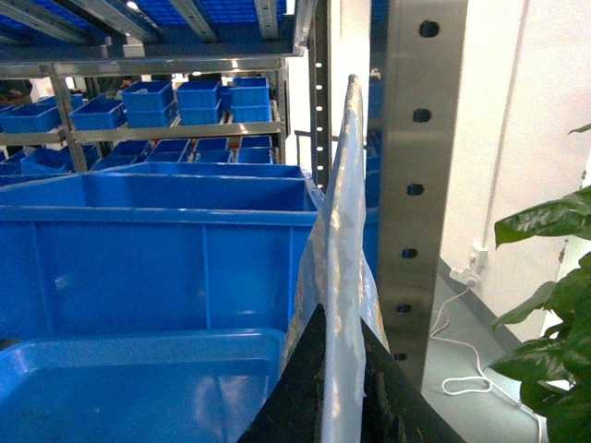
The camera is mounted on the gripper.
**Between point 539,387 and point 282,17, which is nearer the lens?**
Point 282,17.

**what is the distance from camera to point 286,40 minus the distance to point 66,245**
453 millimetres.

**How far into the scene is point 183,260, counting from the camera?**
423 millimetres.

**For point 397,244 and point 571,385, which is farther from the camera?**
Point 571,385.

